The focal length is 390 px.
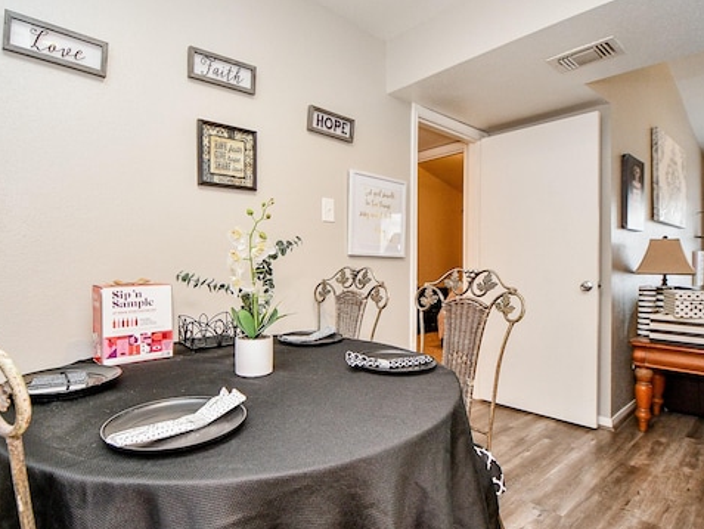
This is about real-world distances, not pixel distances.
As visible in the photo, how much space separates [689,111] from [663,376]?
322 cm

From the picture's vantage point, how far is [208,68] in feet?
5.55

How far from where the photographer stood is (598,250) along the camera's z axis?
2729 millimetres

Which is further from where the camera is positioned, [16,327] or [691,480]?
[691,480]

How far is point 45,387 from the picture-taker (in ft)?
2.96

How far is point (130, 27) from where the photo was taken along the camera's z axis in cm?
149

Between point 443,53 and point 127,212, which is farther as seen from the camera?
point 443,53

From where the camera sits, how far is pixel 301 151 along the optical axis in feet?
6.71

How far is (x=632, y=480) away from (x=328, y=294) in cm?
186

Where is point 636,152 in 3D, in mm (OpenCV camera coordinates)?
(2257, -891, 3228)

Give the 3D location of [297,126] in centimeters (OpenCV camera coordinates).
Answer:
(-29, -72, 203)

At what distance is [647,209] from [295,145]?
3067 millimetres

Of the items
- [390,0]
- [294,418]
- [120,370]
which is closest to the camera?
[294,418]

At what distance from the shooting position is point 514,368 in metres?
3.10

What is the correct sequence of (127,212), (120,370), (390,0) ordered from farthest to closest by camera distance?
(390,0), (127,212), (120,370)

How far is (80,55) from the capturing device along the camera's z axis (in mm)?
1363

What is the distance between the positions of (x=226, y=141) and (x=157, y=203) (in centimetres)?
42

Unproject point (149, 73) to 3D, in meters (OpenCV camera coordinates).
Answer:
(-0.82, -0.77, 1.53)

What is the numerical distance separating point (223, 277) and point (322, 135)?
95 centimetres

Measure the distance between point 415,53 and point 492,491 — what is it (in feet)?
7.44

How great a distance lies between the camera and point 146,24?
5.00 feet

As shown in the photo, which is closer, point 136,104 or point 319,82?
point 136,104

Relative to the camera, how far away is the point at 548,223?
2944 millimetres
